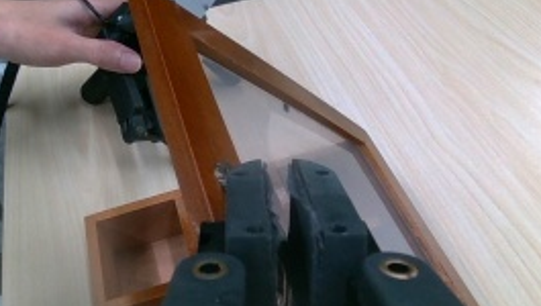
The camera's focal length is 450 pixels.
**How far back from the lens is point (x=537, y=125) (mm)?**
The distance between the lens and point (x=537, y=125) is 401 mm.

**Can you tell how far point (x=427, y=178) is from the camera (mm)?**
Point (x=427, y=178) lies at roughly 369 mm from the camera.

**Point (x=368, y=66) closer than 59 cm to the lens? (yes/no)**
yes

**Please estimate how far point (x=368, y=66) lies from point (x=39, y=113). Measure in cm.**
In the real scene, point (x=368, y=66) and point (x=39, y=113) are separated by 32.6 cm, point to point.

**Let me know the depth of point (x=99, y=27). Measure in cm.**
The camera sees point (x=99, y=27) at a depth of 33.0 cm.

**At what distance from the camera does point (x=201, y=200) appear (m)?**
Looking through the camera, point (x=201, y=200) is about 0.117 m away.

